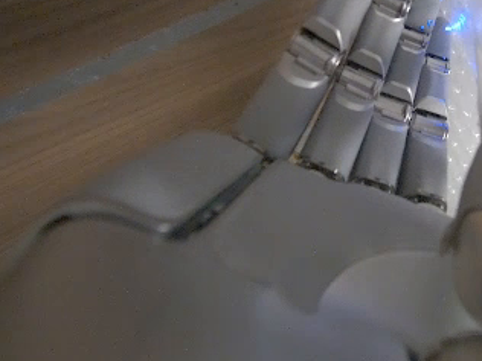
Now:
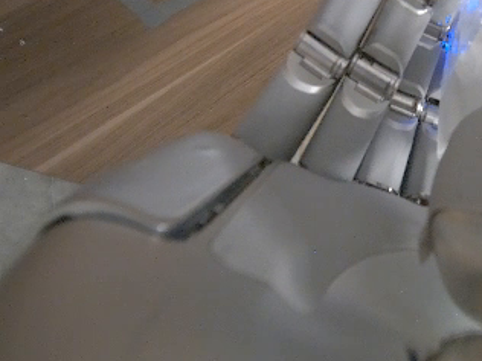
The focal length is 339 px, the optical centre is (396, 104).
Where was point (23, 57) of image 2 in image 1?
out of view
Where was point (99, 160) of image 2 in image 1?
out of view
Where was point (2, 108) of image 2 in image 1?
out of view
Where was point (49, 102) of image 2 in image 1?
out of view
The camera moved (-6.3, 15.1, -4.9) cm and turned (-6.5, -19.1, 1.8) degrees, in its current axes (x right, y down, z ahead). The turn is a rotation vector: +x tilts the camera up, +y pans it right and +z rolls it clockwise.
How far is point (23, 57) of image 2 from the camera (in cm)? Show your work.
Same point in image 1: out of view, so can't triangulate
Depth: about 31.6 cm
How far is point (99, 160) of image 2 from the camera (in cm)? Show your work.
Same point in image 1: out of view, so can't triangulate
Depth: about 44.3 cm
